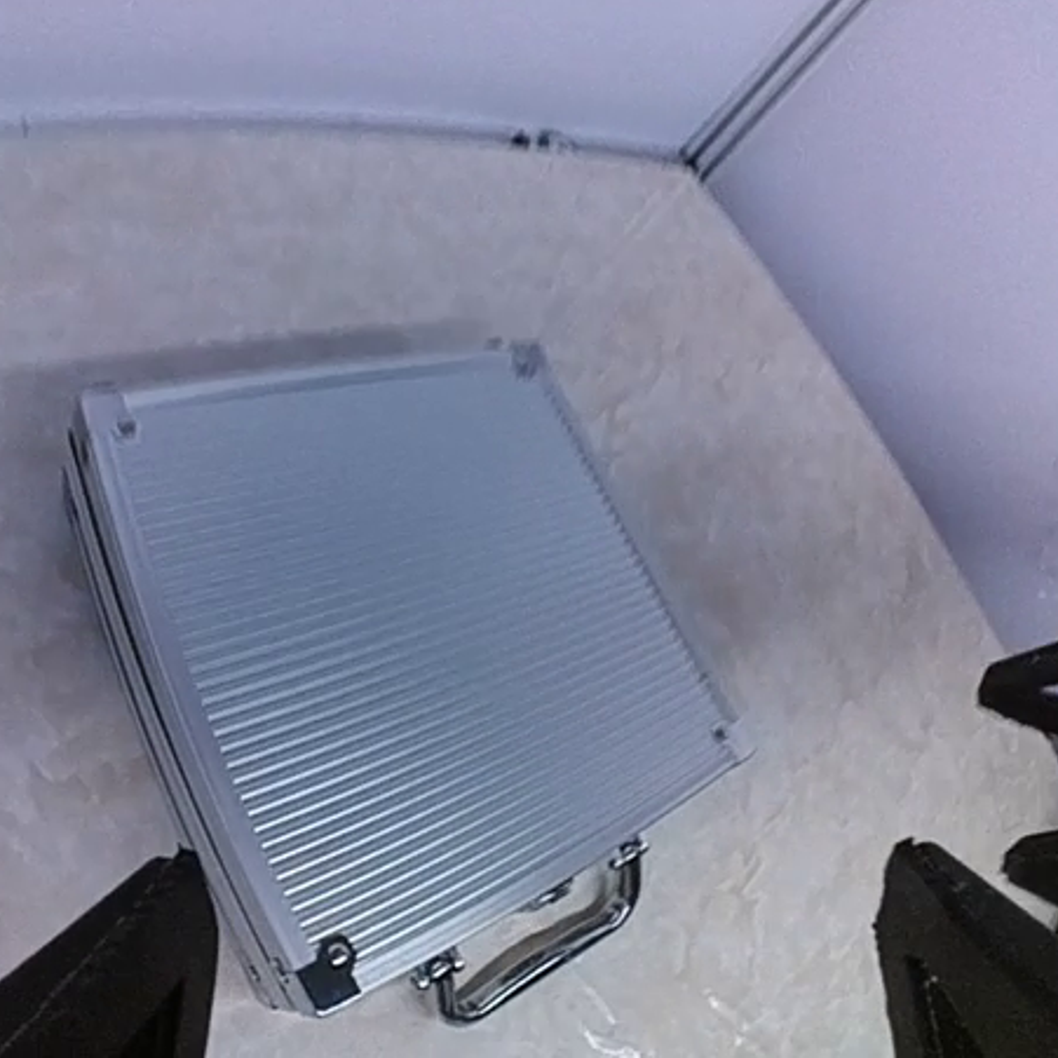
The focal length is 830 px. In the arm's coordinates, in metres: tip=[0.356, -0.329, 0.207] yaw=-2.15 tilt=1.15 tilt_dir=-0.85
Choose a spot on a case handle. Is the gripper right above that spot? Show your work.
Case handle: pixel (564, 941)
Where the gripper would land: (264, 951)
Offset right in the picture ≈ 0.128 m
Offset up in the picture ≈ 0.014 m
Picture right, in the arm's axes = (cos(yaw), sin(yaw)) = (cos(-2.15), sin(-2.15)) = (-0.547, -0.837)
Picture up, in the arm's axes = (-sin(yaw), cos(yaw)) = (0.837, -0.547)
Move = offset right * picture right + offset up * picture up = 0.128 * (-0.547, -0.837) + 0.014 * (0.837, -0.547) = (-0.058, -0.115) m
Goal = tip + move = (0.356, -0.329) + (-0.058, -0.115) = (0.298, -0.444) m
Length of the move = sqrt((-0.058)^2 + (-0.115)^2) = 0.129 m
Lined up (within 0.02 m)? 0.129 >= 0.02, so no
